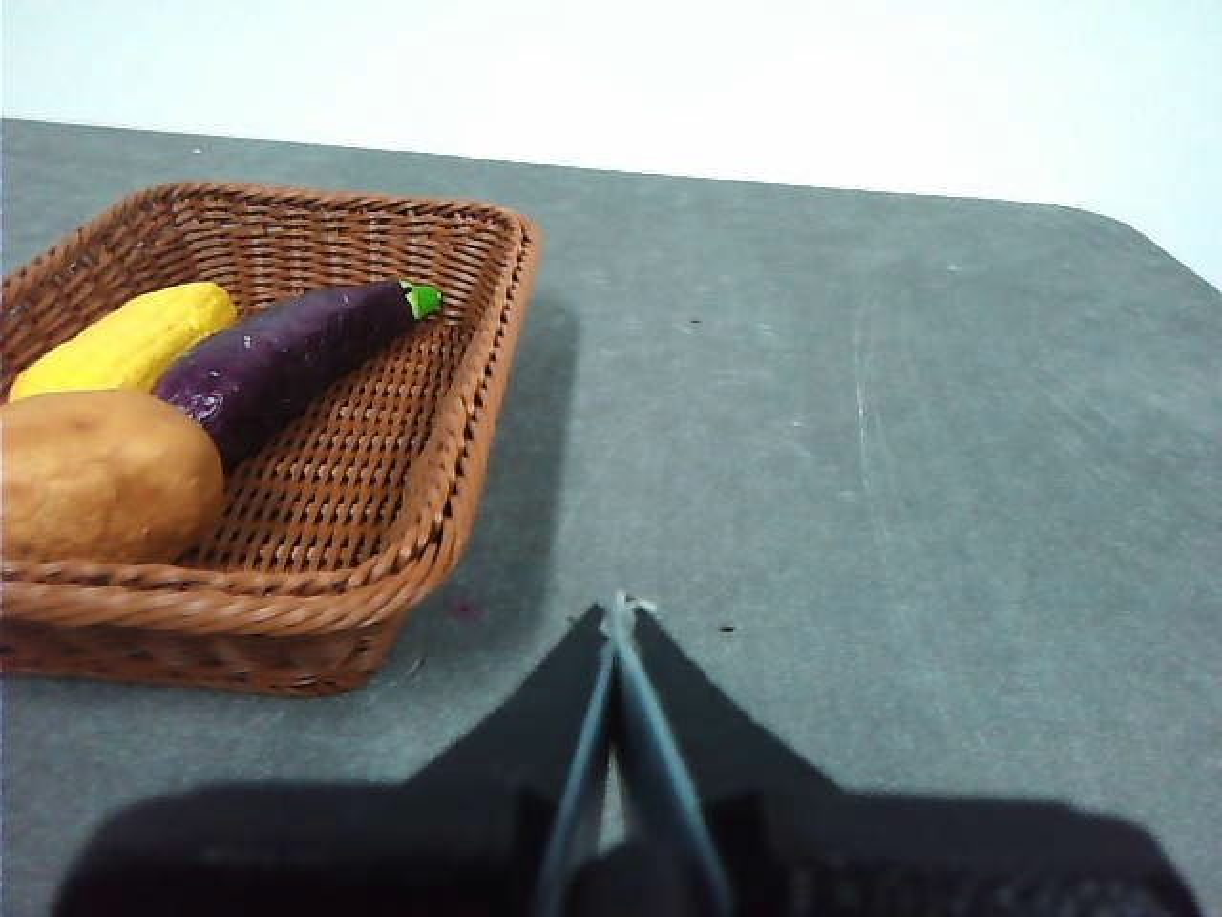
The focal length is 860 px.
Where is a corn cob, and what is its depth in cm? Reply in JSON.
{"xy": [125, 337], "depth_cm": 31.9}
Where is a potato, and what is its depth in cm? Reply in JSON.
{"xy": [96, 476], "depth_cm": 23.9}
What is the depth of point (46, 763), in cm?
23.2
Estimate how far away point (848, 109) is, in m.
0.68
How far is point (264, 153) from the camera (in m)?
0.69
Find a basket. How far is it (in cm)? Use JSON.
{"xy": [428, 528], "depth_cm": 22.8}
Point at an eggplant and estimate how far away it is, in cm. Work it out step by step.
Position in the image: (279, 362)
Edge pixels: (269, 306), (330, 386)
Size in the image = sqrt((330 - 269)**2 + (386 - 306)**2) = 101 px
Real size ~ 3.9 cm
Depth = focal length * real size / size in the image = 860 * 3.9 / 101 = 33.2 cm
